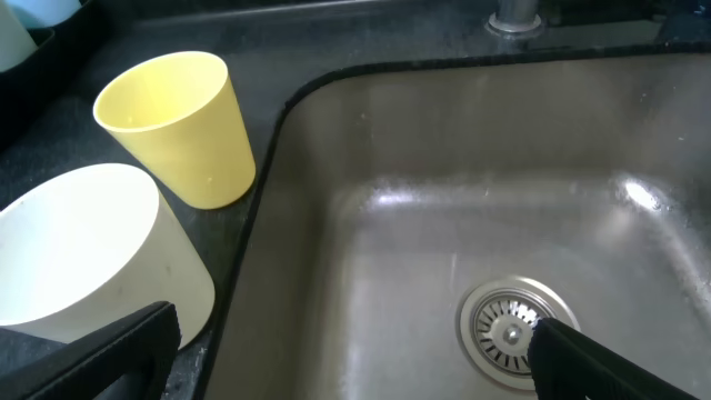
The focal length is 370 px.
EE-frame vertical error the yellow cup seen at <182, 126>: up: 0.017 m
EE-frame vertical error the drain seen at <508, 323>: down: 0.214 m
TCP to the white cup seen at <96, 256> along tool axis: 0.039 m
remaining gripper advance to the yellow cup seen at <182, 126>: 0.119 m
